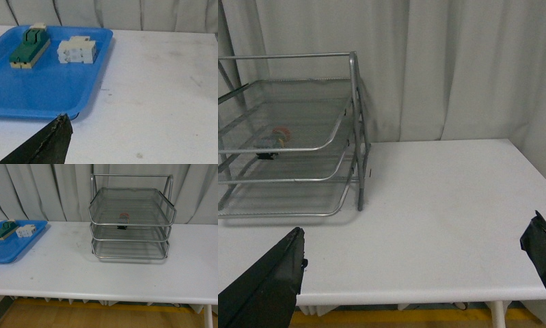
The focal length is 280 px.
Compute the depth of the white table at (x=161, y=119) in camera coordinates. (Unit: millimeters) -> Close to 473 millimeters.
Camera-to-spot at pixel (x=179, y=113) range in millimeters? -> Close to 479 millimeters.
How far back from the spot at pixel (x=55, y=130) is the spot at pixel (x=203, y=50) along the optical axis in millimeters? -> Around 563 millimeters, I think.
How much distance separates the camera from the spot at pixel (x=128, y=42) in millimeters? -> Approximately 707 millimeters.
distance camera the spot at pixel (x=161, y=41)
(Unit: millimeters) -> That's 703 millimeters.
I want to know how far the spot at pixel (x=169, y=5) is from the camera. (Unit: millimeters) -> I'd estimate 682 millimeters.
distance from camera to the spot at pixel (x=112, y=2) in millimeters? -> 700 millimeters, roughly.
